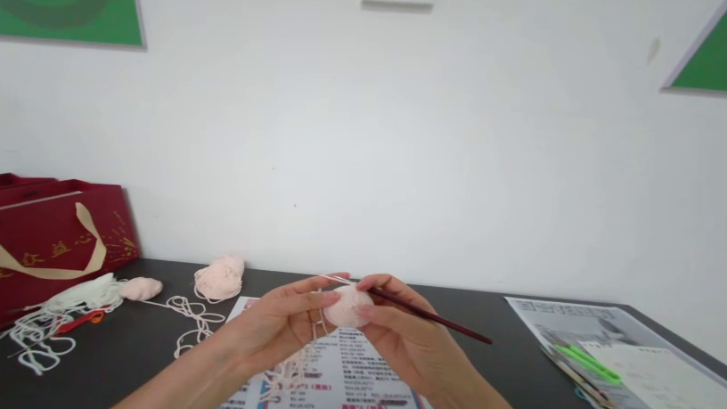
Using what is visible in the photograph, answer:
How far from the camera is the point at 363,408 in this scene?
0.926 ft

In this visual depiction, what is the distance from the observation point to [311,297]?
21.5 cm

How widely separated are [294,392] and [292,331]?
140 millimetres

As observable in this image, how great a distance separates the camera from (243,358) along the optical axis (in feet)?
0.599

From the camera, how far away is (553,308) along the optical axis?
1.900 feet

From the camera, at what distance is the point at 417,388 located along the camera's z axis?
0.685ft

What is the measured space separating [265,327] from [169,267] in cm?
59.5

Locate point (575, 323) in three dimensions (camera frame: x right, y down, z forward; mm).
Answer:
(372, 283, 542)

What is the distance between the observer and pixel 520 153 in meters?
0.972

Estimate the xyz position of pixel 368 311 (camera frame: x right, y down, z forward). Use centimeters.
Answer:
(0.3, 11.1, 21.0)

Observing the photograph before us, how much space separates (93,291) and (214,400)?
366mm

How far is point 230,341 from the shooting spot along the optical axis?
183 mm

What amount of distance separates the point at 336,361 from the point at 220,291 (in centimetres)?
22.6

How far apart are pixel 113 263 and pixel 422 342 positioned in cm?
58.0

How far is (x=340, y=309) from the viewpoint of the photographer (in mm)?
217

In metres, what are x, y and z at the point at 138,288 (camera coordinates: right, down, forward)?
(-0.352, 0.173, 0.362)

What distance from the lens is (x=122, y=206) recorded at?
43.6 centimetres
